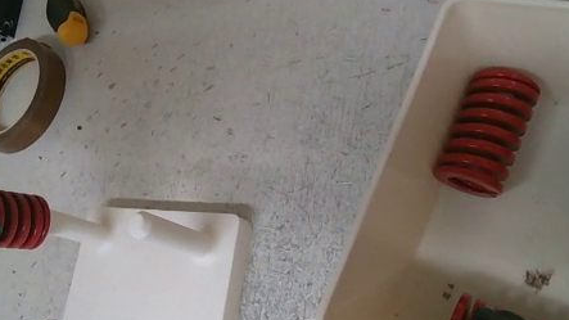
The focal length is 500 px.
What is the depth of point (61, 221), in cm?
28.2
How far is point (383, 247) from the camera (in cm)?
20.6
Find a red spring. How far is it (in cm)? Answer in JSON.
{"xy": [495, 112], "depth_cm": 21.3}
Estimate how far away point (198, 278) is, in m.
0.279
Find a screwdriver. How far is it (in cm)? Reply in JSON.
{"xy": [64, 9], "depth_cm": 40.4}
